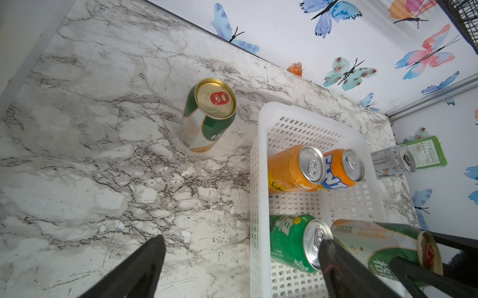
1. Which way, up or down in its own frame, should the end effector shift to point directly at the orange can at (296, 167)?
For pointing at the orange can at (296, 167), the required vertical shift in the tool frame is down.
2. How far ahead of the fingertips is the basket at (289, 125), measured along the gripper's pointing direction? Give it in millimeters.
Roughly 222 millimeters.
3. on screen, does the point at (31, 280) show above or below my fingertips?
In the 2D image, the point at (31, 280) is below the fingertips.
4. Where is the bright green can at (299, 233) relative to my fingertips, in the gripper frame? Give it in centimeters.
It's 7.0 centimeters to the right, 8.5 centimeters down and 7.6 centimeters forward in the gripper's frame.
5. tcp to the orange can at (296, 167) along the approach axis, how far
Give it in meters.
The orange can at (296, 167) is 0.131 meters ahead.
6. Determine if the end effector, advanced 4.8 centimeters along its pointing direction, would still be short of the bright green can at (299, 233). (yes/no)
Yes
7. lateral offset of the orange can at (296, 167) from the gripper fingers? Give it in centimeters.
Should be 7.4 centimeters to the right.
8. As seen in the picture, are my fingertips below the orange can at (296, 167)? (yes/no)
Yes.
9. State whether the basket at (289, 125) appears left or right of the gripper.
The basket at (289, 125)? right.
